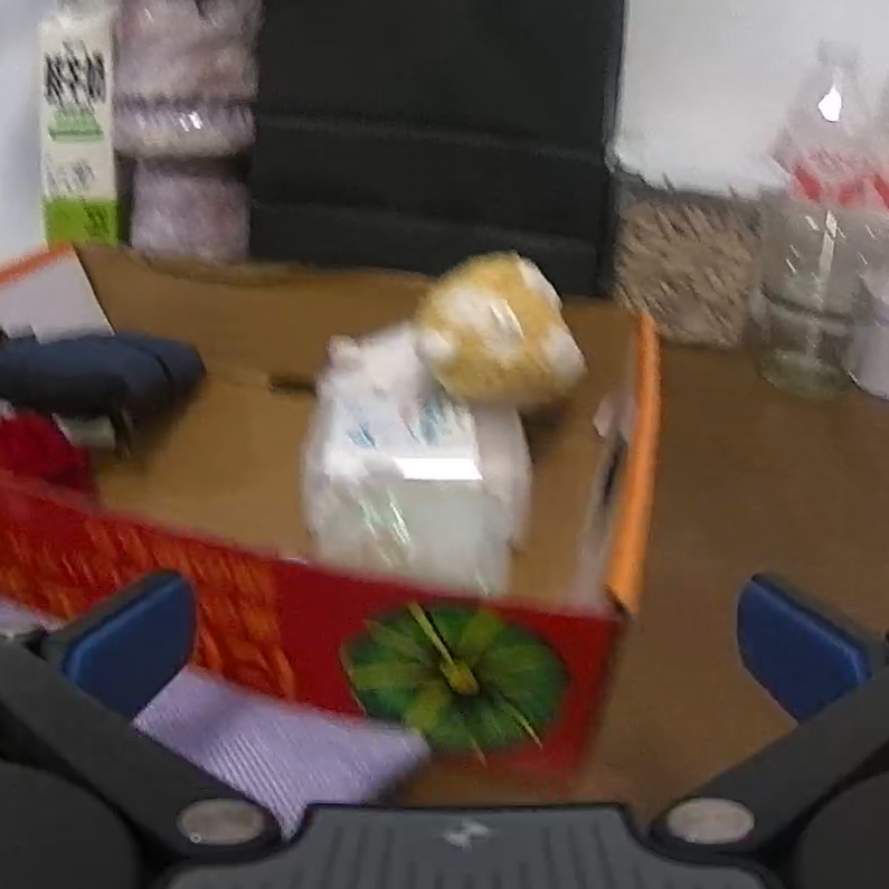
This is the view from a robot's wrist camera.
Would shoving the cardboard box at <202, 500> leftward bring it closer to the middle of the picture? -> no
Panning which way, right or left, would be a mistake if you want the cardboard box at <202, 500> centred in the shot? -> right
